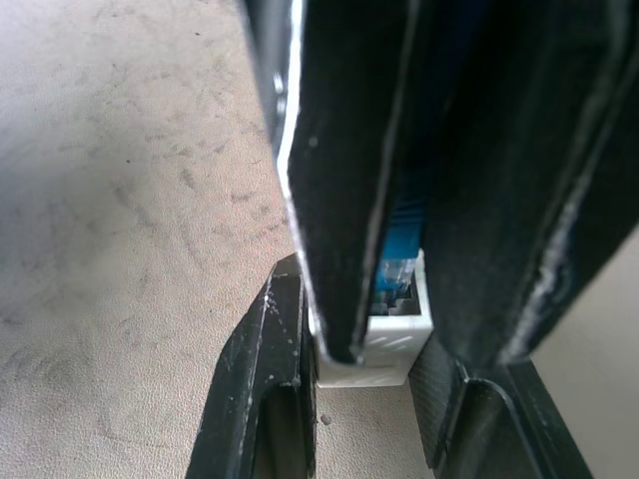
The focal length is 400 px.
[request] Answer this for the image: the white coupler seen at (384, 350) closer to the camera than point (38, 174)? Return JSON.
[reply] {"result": true}
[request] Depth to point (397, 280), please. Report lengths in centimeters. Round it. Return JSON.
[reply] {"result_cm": 7}
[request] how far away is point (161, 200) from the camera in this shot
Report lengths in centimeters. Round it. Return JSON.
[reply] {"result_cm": 11}
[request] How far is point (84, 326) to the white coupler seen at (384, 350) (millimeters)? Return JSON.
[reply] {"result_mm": 69}
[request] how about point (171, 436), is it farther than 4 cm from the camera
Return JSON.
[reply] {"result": true}
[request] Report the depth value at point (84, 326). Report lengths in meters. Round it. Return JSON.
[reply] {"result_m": 0.09}
